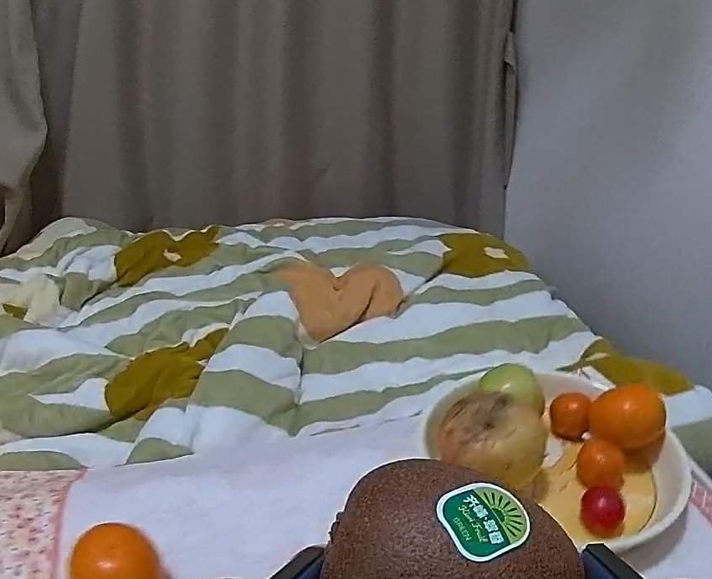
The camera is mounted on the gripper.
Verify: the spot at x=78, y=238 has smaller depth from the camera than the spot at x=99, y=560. No
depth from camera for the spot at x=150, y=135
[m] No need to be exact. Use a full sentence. The spot at x=150, y=135 has a depth from the camera of 1.4 meters.
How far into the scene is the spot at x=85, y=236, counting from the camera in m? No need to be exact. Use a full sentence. The spot at x=85, y=236 lies at roughly 1.3 meters from the camera.
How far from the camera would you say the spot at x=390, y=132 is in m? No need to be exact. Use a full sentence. From the viewpoint of this photo, the spot at x=390, y=132 is 1.6 meters away.
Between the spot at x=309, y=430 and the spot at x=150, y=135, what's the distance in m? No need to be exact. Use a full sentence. As the crow flies, the spot at x=309, y=430 to the spot at x=150, y=135 is 1.0 meters.
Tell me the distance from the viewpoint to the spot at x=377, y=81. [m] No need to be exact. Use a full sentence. The depth at the spot at x=377, y=81 is 1.5 meters.
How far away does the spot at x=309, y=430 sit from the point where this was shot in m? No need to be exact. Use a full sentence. Relative to the camera, the spot at x=309, y=430 sits at a depth of 0.8 meters.
